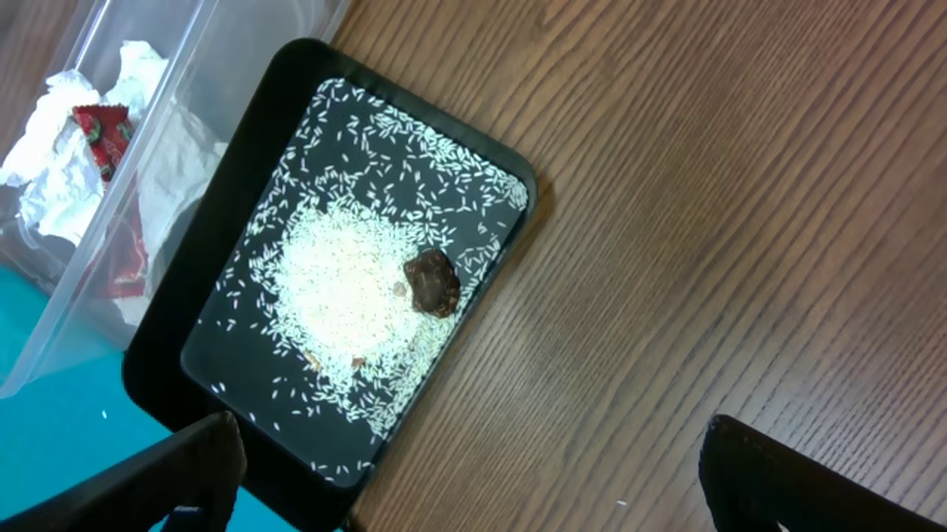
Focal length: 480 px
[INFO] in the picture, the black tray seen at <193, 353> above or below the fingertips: above
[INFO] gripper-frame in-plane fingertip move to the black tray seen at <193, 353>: 20.9cm to the left, 13.9cm down
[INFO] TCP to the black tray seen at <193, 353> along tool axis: 22.5cm
